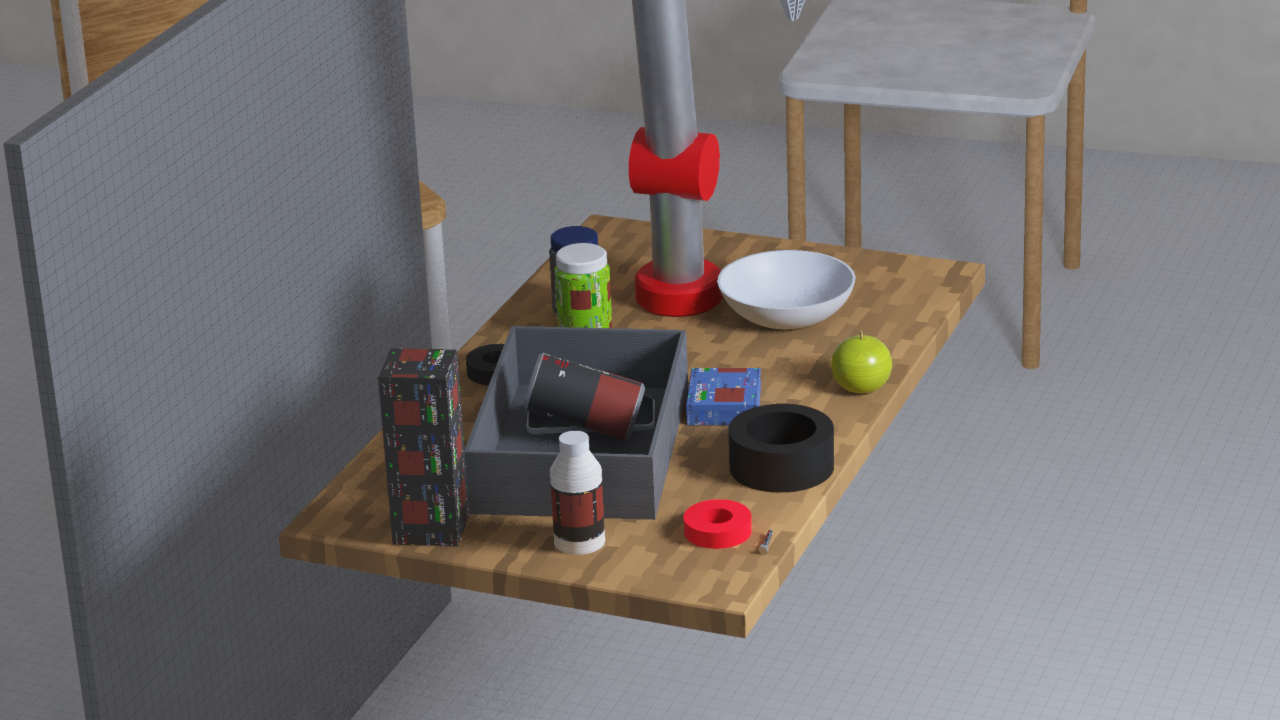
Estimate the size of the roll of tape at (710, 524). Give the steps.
True size ≈ 6.9 cm
Opposite edges: (684, 524), (751, 524)
Size in pixels = 751 − 684 = 67 px
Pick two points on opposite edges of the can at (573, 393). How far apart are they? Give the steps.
True size ≈ 12.1 cm
Opposite edges: (531, 380), (637, 413)
Size in pixels = √((637 − 531)² + (413 − 380)²) = 111 px
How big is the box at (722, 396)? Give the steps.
True size ≈ 7.9 cm
Opposite edges: (688, 396), (759, 396)
Size in pixels = 759 − 688 = 71 px
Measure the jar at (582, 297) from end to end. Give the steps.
True size ≈ 9.8 cm
Opposite edges: (580, 243), (584, 327)
Size in pixels = √((584 − 580)² + (327 − 243)²) = 84 px
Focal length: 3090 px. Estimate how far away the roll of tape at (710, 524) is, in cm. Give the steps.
Distance from the camera = focal length × true size ÷ size in pixels = 3090 × 6.9 ÷ 67 = 318.2 cm
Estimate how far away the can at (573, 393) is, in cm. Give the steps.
Distance from the camera = focal length × true size ÷ size in pixels = 3090 × 12.1 ÷ 111 = 336.8 cm
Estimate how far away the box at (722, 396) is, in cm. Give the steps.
Distance from the camera = focal length × true size ÷ size in pixels = 3090 × 7.9 ÷ 71 = 343.8 cm
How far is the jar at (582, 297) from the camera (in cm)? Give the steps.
Distance from the camera = focal length × true size ÷ size in pixels = 3090 × 9.8 ÷ 84 = 360.5 cm
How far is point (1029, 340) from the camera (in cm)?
489.3
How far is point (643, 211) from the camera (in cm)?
552.3
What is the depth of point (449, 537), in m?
3.22
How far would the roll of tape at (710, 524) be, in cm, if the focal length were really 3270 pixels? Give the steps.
Distance from the camera = focal length × true size ÷ size in pixels = 3270 × 6.9 ÷ 67 = 336.8 cm
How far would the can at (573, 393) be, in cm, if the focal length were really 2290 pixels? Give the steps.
Distance from the camera = focal length × true size ÷ size in pixels = 2290 × 12.1 ÷ 111 = 249.6 cm
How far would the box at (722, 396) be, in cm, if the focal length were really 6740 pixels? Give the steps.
Distance from the camera = focal length × true size ÷ size in pixels = 6740 × 7.9 ÷ 71 = 749.9 cm
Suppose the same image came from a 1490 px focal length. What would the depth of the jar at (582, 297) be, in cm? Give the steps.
Distance from the camera = focal length × true size ÷ size in pixels = 1490 × 9.8 ÷ 84 = 173.8 cm
